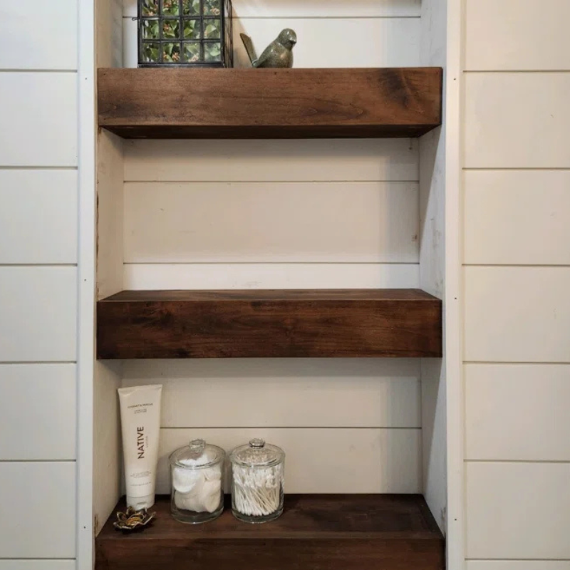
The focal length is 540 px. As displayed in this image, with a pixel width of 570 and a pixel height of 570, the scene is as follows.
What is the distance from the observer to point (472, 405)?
86 centimetres

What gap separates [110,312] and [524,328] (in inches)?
25.9

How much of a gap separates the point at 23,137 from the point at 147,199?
0.24 meters

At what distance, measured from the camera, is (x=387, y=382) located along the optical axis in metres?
1.03

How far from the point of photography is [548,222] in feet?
2.82

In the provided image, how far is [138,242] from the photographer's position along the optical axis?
1030mm

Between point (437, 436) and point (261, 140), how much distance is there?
616 millimetres

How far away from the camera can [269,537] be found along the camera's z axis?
34.1 inches

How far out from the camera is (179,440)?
103 cm

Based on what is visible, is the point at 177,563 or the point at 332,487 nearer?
the point at 177,563

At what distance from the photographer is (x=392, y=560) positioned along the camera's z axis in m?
0.86

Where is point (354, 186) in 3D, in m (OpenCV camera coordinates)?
(0.13, -0.19, 1.03)

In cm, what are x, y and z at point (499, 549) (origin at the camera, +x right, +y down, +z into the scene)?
(34, 42, 85)

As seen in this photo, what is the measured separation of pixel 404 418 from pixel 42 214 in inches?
28.7

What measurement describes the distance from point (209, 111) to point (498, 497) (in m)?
0.76

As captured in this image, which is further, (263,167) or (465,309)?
(263,167)

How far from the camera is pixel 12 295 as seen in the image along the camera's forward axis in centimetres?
86

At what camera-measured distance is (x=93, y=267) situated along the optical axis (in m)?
0.85

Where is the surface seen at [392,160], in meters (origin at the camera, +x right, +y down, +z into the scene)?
(0.20, -0.23, 1.03)

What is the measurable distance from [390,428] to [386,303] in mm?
296
